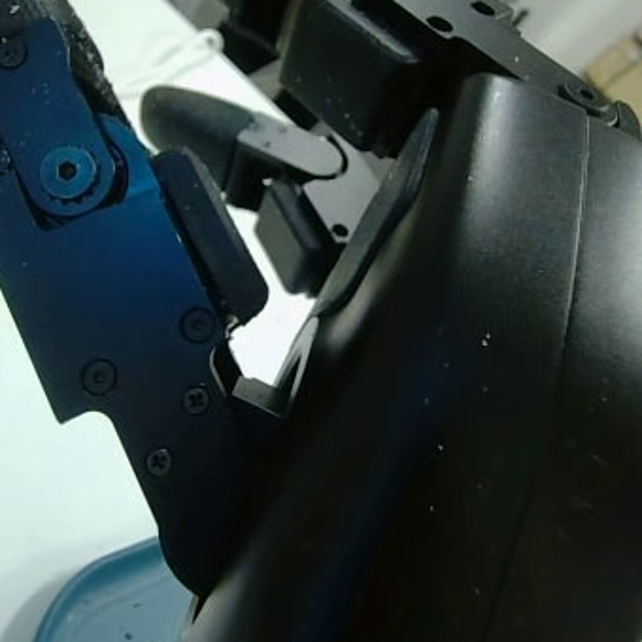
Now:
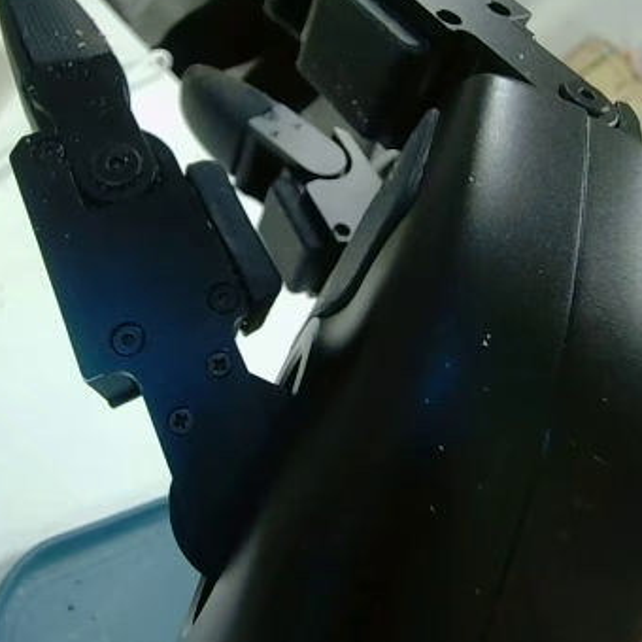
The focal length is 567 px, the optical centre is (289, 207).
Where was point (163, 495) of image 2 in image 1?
hidden
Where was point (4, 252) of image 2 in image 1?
hidden
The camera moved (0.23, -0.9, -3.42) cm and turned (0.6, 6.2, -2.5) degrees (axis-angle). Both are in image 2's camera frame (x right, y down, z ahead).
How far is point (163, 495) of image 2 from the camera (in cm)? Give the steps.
Same point in image 1: hidden, so can't triangulate
Depth by eye: about 29.0 cm
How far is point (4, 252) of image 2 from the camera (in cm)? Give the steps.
Same point in image 1: hidden, so can't triangulate
Depth by eye: about 31.1 cm
